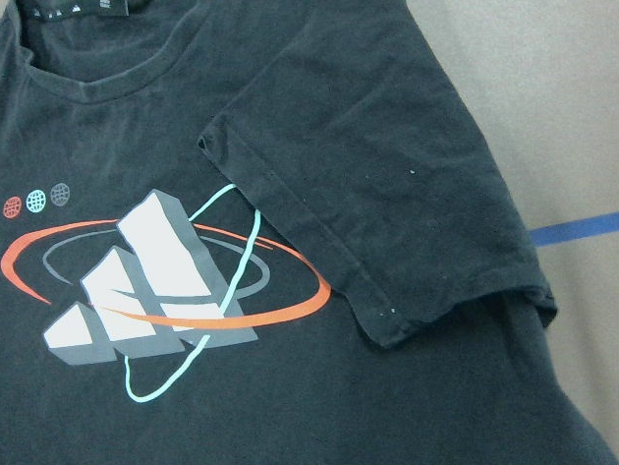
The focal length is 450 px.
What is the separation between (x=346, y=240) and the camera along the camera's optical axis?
27.0 centimetres

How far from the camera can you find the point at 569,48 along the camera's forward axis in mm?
257

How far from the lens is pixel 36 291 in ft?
1.123

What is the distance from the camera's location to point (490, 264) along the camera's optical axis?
0.229 m

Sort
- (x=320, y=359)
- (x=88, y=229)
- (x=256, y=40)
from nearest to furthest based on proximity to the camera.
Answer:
(x=320, y=359)
(x=256, y=40)
(x=88, y=229)

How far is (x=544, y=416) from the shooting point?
0.741 ft

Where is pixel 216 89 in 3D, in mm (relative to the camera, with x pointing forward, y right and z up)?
(317, -65, 99)

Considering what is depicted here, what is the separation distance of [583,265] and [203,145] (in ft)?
0.795

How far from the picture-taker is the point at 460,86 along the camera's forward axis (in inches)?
10.72

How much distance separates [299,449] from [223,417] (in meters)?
0.052

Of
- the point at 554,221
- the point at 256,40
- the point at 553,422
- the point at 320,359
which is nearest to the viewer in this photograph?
the point at 553,422

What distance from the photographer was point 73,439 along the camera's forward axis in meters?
0.315

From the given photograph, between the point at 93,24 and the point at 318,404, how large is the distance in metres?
0.322

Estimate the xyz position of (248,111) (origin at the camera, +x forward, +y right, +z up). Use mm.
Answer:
(303, -41, 81)

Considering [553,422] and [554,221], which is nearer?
[553,422]

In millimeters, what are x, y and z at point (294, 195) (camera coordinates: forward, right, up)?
(285, -10, 23)

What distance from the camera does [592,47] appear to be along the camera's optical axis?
253 millimetres

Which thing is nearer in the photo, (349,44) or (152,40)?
(349,44)

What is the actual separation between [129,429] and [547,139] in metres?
0.318

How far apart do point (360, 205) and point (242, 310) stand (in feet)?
0.334

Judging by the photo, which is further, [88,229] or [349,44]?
[88,229]

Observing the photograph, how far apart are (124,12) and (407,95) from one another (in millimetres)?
227

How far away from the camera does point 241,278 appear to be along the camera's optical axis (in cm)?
29.7
